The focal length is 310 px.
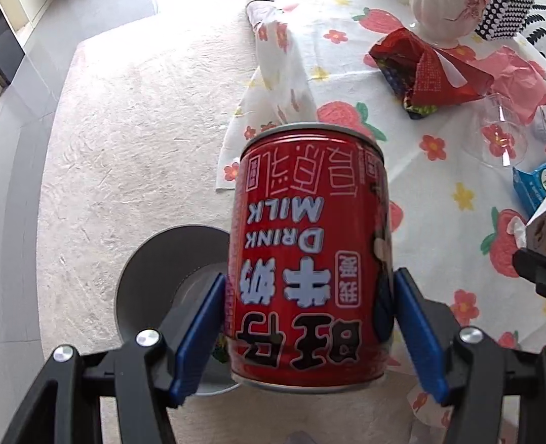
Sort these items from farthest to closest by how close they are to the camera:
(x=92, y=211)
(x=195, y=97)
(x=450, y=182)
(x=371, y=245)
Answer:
(x=195, y=97) > (x=92, y=211) > (x=450, y=182) > (x=371, y=245)

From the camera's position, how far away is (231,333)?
0.099 meters

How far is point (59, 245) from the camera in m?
0.704

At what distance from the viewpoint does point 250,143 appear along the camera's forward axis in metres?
0.113

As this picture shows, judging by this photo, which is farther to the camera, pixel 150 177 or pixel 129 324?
pixel 150 177

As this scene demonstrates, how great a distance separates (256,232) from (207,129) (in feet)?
2.537

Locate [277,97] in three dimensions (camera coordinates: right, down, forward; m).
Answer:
(0.004, -0.224, 0.532)

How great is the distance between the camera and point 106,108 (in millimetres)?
867

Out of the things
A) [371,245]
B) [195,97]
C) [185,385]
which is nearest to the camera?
[185,385]

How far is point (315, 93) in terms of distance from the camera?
334mm

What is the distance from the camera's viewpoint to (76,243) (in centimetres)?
70.6

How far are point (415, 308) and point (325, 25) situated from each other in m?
0.439

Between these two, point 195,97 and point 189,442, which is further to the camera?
point 195,97

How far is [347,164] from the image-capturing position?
99 millimetres

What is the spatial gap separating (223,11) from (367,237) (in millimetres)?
1288

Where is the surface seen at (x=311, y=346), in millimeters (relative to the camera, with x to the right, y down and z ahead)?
(10, 36, 85)

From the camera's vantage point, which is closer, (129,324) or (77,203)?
(129,324)

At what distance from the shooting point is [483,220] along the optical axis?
0.883 ft

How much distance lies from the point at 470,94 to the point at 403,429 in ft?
2.131

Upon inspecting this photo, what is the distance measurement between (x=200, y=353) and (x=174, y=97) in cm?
92.1

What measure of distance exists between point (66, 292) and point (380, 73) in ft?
2.720

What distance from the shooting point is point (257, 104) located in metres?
0.752

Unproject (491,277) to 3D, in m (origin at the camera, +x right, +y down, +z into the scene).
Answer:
(0.211, 0.059, 0.247)
